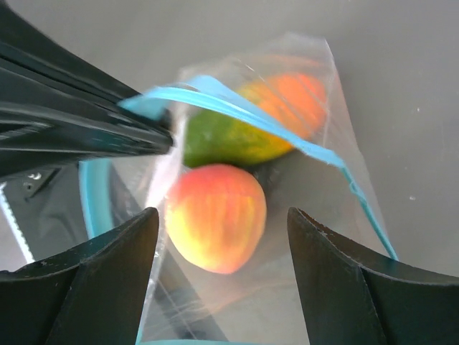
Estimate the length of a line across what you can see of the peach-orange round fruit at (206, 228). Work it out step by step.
Real size ≈ 7.1 cm
Endpoints: (190, 262), (237, 168)
Size in the image = √((237 − 190)² + (262 − 168)²) = 105 px
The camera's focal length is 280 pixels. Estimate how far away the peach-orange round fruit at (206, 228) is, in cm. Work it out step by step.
Depth = focal length × real size / size in the image = 280 × 7.1 / 105 = 18.9 cm
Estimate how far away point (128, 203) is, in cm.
30.0
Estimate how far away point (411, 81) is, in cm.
21.1
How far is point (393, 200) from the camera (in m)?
0.210
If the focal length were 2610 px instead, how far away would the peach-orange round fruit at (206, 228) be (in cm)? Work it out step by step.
Depth = focal length × real size / size in the image = 2610 × 7.1 / 105 = 176.5 cm
